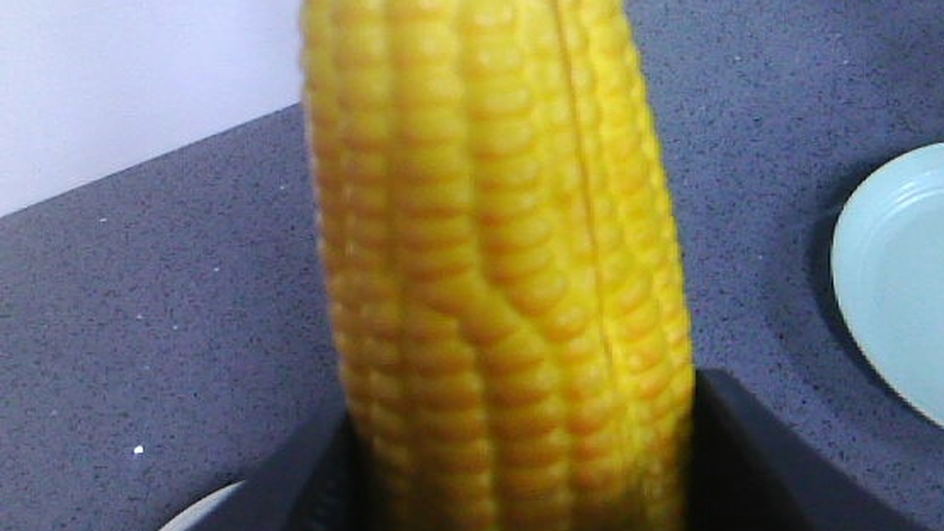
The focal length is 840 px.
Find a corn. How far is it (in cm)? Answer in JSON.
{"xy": [500, 256], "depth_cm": 8.7}
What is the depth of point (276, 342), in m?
0.491
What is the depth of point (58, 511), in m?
0.449
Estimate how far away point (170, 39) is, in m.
0.510
